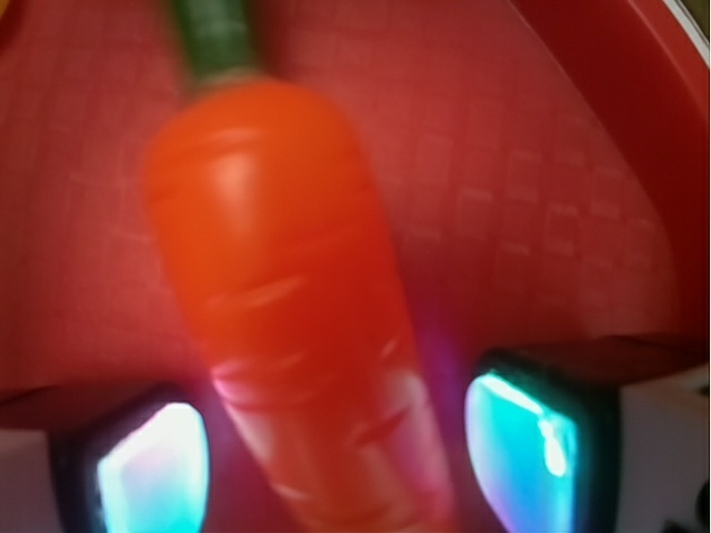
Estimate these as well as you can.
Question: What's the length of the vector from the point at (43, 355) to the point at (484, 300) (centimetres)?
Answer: 10.2 cm

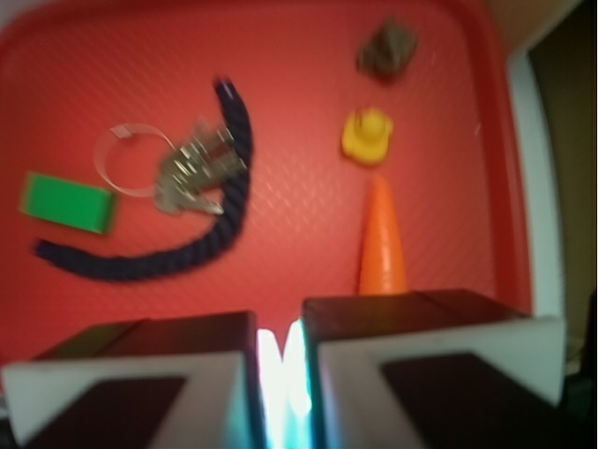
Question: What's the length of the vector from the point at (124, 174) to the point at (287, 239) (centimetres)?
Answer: 12.3 cm

